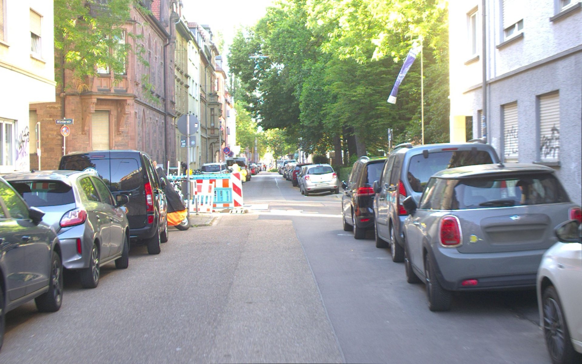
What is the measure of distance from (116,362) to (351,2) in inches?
1451

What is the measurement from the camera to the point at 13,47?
25.8m

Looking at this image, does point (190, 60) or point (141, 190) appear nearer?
point (141, 190)

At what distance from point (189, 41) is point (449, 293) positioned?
224ft

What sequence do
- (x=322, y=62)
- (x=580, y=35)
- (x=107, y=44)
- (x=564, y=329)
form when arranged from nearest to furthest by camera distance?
(x=564, y=329) → (x=580, y=35) → (x=107, y=44) → (x=322, y=62)

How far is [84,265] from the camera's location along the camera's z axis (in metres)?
12.5

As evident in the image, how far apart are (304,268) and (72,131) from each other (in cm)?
2757

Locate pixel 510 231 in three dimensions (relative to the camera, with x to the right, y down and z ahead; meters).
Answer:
(2.14, 0.52, 10.05)

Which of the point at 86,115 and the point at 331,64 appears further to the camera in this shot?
the point at 331,64

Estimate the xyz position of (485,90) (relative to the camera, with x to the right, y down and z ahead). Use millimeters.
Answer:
(5201, -2294, 27476)

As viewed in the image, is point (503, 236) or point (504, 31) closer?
point (503, 236)

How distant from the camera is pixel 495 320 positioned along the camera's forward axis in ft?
32.9

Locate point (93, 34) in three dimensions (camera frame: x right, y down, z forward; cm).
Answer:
(-737, -540, 3919)

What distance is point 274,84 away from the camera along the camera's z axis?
78923mm

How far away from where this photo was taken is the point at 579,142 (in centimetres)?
1879

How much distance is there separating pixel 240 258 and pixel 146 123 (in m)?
36.4

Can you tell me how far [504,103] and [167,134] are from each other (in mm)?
38658

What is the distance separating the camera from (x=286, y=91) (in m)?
79.2

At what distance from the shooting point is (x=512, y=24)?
966 inches

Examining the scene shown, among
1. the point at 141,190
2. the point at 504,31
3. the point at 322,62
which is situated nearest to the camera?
the point at 141,190

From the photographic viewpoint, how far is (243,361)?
7.96 metres

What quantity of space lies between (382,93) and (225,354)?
4915 centimetres

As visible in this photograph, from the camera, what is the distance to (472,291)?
394 inches
